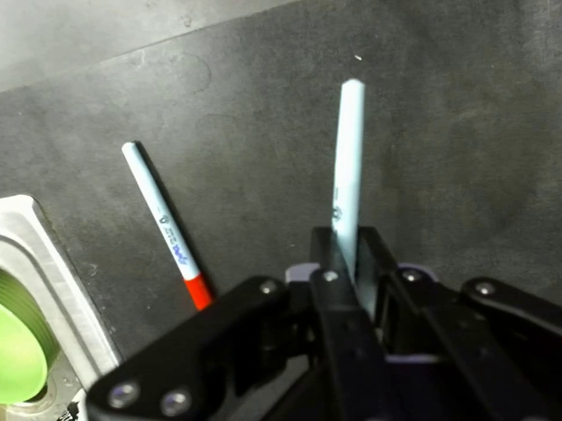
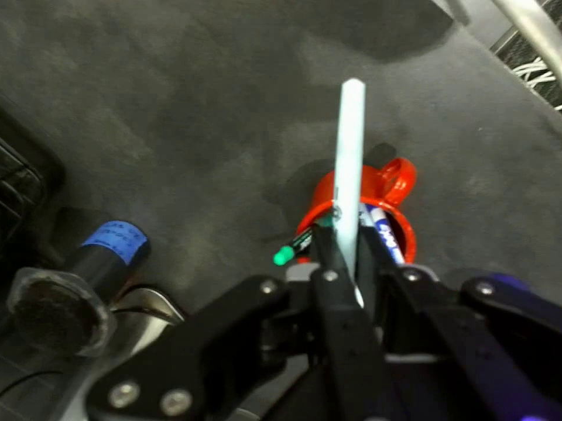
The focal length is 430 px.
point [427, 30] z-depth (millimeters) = 335
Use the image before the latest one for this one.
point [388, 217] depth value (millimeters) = 254
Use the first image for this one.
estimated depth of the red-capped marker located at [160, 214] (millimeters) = 266
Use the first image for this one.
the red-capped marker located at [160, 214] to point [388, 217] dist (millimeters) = 138
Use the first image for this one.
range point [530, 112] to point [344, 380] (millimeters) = 202
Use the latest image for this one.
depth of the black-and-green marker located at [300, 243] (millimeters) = 319
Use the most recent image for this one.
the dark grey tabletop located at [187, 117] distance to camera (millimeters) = 402
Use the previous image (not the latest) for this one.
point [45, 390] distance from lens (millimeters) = 371
